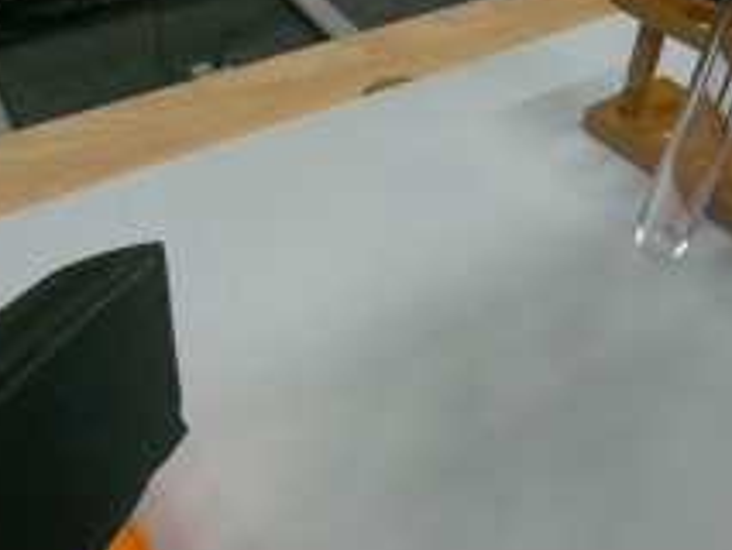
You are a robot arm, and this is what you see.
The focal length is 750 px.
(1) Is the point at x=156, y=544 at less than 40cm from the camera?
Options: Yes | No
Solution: Yes
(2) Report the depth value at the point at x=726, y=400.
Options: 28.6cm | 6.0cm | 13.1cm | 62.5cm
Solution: 28.6cm
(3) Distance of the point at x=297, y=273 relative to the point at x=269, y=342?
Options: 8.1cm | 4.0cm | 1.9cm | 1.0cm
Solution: 4.0cm
